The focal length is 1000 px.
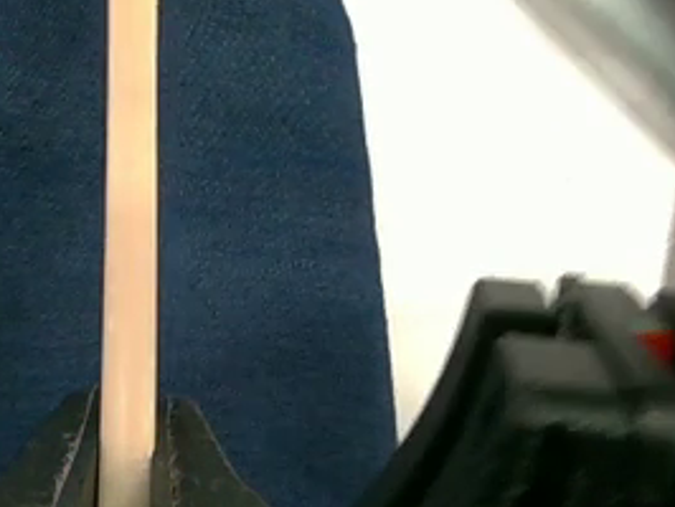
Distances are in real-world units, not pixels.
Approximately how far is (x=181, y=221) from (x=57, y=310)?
5.0 cm

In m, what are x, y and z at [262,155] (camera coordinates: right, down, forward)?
(-0.022, -0.028, 0.290)

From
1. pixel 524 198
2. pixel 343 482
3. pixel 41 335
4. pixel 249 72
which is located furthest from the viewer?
pixel 524 198

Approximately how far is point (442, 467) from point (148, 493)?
0.049 meters

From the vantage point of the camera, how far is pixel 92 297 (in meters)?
0.228

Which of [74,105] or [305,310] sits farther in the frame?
[305,310]

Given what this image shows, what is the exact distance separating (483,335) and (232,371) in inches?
4.54

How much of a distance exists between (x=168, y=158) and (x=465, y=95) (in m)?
0.146

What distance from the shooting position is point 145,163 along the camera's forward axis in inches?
5.33

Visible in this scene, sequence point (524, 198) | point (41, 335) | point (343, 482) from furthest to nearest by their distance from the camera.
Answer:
1. point (524, 198)
2. point (343, 482)
3. point (41, 335)

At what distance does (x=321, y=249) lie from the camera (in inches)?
11.39

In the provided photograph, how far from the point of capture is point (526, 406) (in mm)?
107

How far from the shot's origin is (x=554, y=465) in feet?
0.343

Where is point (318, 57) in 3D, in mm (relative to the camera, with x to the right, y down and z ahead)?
(-7, -61, 316)

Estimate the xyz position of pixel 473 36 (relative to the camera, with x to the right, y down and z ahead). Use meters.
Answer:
(0.050, -0.082, 0.393)

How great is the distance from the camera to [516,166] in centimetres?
37.5

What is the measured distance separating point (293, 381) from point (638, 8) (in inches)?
6.39

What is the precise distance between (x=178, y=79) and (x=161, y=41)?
1.2 cm

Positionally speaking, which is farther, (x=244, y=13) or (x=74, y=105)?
(x=244, y=13)

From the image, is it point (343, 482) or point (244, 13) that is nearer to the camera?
point (343, 482)

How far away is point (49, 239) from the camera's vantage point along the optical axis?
0.226m

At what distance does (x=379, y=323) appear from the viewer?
0.952 feet

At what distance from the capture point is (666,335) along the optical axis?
0.427ft
